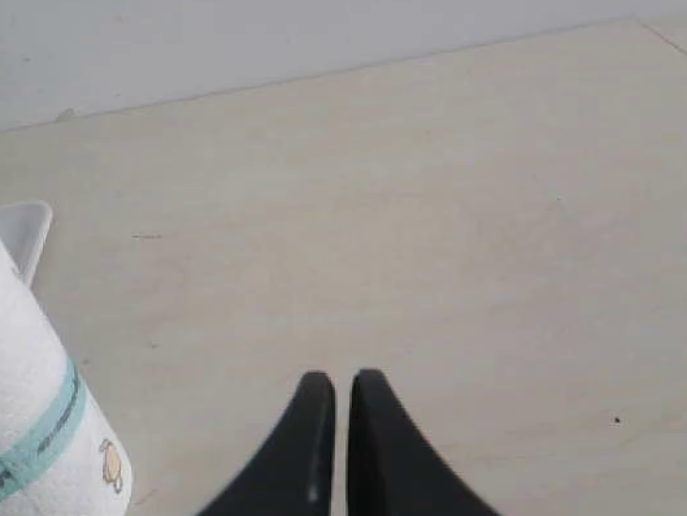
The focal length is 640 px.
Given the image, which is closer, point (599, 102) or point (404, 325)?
point (404, 325)

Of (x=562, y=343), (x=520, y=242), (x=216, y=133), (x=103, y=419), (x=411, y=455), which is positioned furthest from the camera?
(x=216, y=133)

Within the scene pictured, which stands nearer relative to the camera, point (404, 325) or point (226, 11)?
point (404, 325)

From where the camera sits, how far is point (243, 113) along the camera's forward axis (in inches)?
24.24

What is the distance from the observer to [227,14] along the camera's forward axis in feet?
2.000

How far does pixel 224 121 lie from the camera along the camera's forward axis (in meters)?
0.606

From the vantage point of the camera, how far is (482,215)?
1.415 feet

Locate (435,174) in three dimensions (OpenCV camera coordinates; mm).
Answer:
(69, -63, 479)

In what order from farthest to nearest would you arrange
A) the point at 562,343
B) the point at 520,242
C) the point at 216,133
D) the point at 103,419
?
1. the point at 216,133
2. the point at 520,242
3. the point at 562,343
4. the point at 103,419

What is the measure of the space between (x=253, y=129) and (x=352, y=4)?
0.160 meters

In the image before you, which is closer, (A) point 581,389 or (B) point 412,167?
(A) point 581,389

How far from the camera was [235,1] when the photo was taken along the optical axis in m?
0.603

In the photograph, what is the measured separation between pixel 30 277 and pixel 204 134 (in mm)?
214

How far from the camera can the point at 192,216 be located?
483 millimetres

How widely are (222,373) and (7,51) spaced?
0.437 metres

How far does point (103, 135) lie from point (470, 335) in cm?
43.4

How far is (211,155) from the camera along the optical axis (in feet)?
1.830

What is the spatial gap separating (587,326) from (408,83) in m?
0.350

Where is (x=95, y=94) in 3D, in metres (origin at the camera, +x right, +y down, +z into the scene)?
(-0.247, -0.163, 0.641)

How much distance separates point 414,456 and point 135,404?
0.288 metres

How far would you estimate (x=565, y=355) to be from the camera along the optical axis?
0.327 meters

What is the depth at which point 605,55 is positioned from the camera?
1.972 ft

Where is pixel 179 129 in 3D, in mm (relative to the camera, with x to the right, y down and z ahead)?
(-155, -122, 607)
